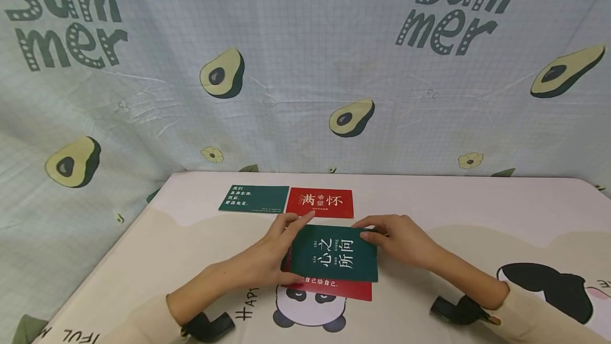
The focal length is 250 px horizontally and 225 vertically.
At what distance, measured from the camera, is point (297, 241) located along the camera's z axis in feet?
1.39

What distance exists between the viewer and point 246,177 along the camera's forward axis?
2.033 feet

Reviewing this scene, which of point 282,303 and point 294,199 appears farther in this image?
point 294,199

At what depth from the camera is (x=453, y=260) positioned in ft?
1.05

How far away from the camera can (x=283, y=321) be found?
0.35 meters

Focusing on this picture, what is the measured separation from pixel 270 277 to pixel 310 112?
0.36 metres

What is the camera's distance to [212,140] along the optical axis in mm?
577

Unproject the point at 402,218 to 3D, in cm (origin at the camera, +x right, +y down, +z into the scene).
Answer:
(14.9, 8.0, 38.2)

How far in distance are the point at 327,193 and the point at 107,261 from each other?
1.428 ft

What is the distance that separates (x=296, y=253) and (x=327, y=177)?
0.831 ft

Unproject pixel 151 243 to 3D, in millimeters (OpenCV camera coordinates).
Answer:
(-288, 148, 461)

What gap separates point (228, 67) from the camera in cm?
47.3

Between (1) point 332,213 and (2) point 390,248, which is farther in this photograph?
(1) point 332,213

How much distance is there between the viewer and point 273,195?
1.850ft

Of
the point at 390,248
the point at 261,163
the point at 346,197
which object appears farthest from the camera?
the point at 261,163

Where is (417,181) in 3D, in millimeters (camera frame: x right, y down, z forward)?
(277, 27, 618)

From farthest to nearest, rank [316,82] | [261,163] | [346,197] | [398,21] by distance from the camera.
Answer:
[261,163] > [346,197] > [316,82] > [398,21]

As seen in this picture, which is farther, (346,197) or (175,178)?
(175,178)

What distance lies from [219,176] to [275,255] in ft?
1.16

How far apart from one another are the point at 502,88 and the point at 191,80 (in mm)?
583

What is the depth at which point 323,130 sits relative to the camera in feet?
1.82

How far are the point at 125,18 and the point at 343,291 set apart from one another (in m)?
0.60

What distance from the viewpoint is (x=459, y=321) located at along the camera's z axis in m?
0.33
